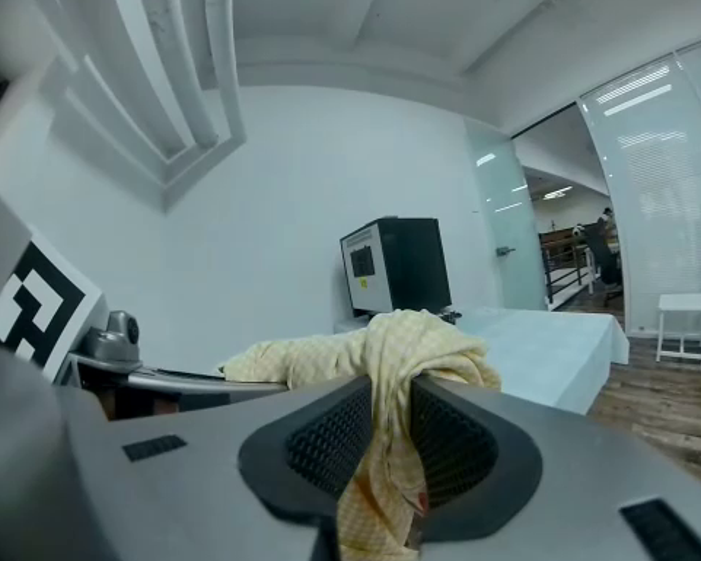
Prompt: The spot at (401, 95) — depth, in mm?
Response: 1573 mm or so.

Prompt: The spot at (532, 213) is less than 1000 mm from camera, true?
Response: no

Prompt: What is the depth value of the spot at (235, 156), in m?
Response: 1.26 m or so.

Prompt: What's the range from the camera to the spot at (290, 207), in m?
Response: It's about 1.34 m away.

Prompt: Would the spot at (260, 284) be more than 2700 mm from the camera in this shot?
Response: no

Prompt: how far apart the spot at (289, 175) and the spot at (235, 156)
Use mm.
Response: My estimate is 381 mm.

